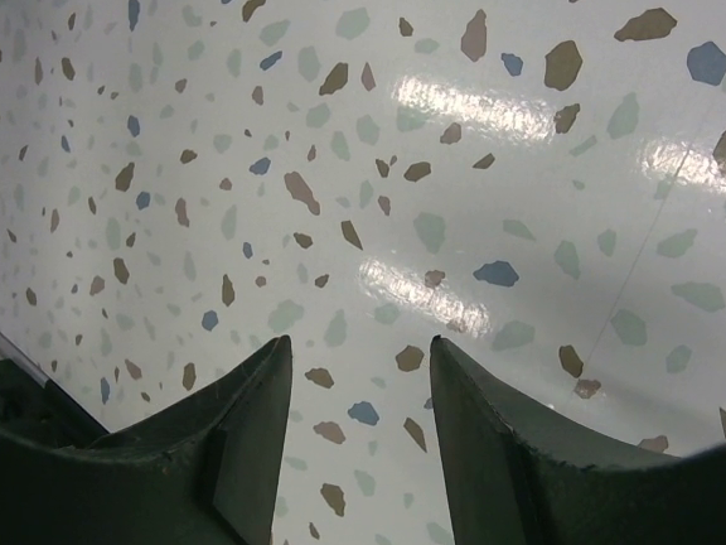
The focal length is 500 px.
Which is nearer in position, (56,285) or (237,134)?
(237,134)

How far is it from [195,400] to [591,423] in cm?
17.2

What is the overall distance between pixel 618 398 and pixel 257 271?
0.648ft

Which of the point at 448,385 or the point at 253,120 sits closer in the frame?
the point at 448,385

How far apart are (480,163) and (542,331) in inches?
3.07

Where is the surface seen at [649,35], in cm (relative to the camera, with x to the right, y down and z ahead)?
(10.7, -8.8, 18.5)

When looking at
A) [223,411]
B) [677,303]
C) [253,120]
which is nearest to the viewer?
[223,411]

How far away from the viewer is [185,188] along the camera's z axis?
1.049 feet

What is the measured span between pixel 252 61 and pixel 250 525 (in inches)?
10.13

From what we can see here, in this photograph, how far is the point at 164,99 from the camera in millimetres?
325

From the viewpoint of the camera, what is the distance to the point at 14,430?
397mm

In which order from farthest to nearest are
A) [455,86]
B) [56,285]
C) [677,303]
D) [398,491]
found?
[56,285]
[398,491]
[455,86]
[677,303]

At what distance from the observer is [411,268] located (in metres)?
0.241

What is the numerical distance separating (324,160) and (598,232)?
13.8 centimetres

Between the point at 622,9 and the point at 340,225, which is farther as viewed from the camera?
the point at 340,225

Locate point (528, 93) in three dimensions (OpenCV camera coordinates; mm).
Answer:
(69, -74, 209)

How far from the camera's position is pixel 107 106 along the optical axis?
357 millimetres

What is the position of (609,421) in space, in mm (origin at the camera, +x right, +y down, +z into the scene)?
(101, 61, 200)

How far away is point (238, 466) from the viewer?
86 mm

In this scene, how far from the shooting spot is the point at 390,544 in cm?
25.7

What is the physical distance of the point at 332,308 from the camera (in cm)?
26.7

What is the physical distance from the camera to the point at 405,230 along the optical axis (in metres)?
0.242

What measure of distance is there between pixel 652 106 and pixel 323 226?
0.516 ft
